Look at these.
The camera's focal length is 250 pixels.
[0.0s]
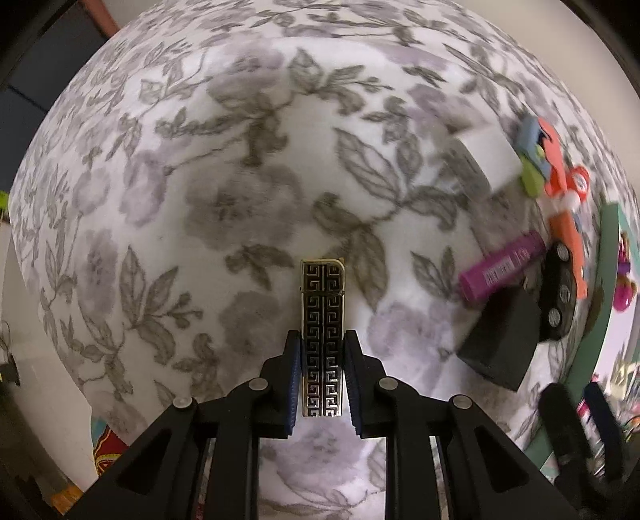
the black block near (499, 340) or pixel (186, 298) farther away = pixel (186, 298)
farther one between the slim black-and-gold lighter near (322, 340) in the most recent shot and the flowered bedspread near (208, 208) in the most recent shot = the flowered bedspread
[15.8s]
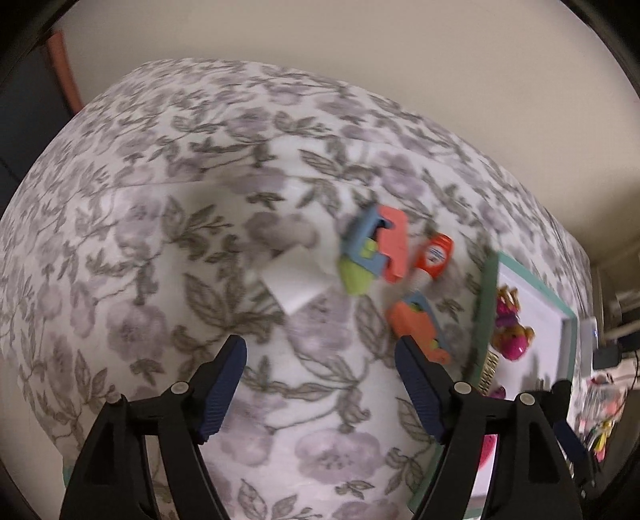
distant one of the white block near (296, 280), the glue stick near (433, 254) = the glue stick
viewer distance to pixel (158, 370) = 165 mm
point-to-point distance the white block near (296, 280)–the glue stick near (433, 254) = 135 mm
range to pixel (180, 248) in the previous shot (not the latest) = 134 mm
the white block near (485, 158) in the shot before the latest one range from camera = 111 mm
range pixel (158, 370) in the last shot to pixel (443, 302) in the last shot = 274 mm
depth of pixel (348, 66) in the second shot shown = 317 mm
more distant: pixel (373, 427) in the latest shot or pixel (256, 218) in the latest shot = pixel (256, 218) in the latest shot
